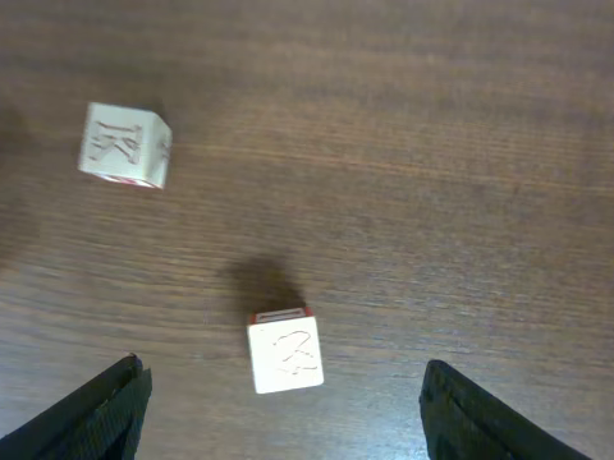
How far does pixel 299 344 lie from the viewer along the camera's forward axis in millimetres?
181

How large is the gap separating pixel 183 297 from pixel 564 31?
0.249 meters

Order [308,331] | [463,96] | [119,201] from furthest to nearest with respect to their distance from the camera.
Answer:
[463,96] → [119,201] → [308,331]

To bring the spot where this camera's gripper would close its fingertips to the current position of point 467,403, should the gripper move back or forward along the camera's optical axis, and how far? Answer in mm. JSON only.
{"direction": "back", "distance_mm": 20}

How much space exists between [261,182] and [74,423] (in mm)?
161

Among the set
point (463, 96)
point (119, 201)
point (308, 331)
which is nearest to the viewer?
point (308, 331)

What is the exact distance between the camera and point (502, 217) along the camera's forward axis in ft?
0.740

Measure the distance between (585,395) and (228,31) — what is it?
269mm

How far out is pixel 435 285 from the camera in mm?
221

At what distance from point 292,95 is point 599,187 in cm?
17.3

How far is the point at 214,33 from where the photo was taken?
0.213 metres

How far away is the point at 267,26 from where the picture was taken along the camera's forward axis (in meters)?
0.216

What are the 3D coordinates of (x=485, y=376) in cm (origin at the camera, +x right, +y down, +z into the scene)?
(9.3, 7.6, 22.2)

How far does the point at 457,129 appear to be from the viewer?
0.225 m

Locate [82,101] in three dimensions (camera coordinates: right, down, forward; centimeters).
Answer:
(-11.5, -6.6, 20.5)

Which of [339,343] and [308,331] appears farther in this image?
[339,343]

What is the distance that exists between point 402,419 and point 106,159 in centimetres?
19.2

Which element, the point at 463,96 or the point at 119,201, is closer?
the point at 119,201

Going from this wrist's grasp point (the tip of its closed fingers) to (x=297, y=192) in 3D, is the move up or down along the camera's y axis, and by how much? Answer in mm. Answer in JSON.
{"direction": "up", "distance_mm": 54}

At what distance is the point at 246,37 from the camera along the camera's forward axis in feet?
0.704

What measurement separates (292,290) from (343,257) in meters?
0.031

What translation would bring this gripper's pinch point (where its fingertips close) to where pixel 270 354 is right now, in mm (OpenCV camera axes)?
(-10, 20, 85)

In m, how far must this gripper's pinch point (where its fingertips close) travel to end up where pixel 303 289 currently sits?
0.119

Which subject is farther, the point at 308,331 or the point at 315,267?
the point at 315,267

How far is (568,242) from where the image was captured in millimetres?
229

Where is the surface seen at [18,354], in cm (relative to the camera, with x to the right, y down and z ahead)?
(-14.4, 6.2, 19.8)

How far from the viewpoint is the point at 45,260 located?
0.658 ft
